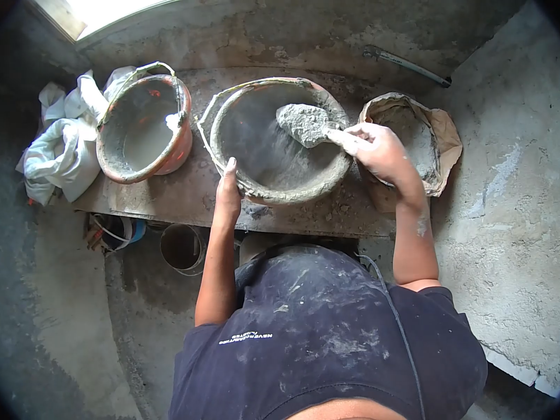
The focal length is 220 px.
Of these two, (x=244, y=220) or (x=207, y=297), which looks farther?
(x=244, y=220)

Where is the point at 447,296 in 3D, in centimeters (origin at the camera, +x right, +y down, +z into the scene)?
(28.8, 14.5, 26.3)

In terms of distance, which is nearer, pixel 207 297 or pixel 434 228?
pixel 207 297

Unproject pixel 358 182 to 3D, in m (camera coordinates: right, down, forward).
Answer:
(0.227, -0.082, 0.597)

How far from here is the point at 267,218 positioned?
1.941ft

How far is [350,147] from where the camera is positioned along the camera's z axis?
13.51 inches

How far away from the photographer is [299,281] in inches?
14.14

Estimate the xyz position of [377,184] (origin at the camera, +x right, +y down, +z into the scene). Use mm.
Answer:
(254, -67, 519)

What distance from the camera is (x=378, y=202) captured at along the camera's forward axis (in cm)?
55.7

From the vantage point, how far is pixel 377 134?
1.010 ft

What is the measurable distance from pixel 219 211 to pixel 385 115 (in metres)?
0.48

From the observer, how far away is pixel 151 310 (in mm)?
1325

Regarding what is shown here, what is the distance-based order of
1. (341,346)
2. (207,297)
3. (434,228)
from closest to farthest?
(341,346) < (207,297) < (434,228)

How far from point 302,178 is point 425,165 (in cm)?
35.5

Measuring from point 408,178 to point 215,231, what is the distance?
1.165 feet

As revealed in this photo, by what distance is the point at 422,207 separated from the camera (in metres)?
0.29

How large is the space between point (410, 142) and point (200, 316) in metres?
0.71

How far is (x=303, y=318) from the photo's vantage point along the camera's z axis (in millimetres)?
262

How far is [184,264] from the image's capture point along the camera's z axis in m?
1.25

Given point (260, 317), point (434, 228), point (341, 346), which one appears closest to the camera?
point (341, 346)

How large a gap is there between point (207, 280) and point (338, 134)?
0.38 metres

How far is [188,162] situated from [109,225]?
37.30 inches

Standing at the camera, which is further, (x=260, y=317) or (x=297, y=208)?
(x=297, y=208)
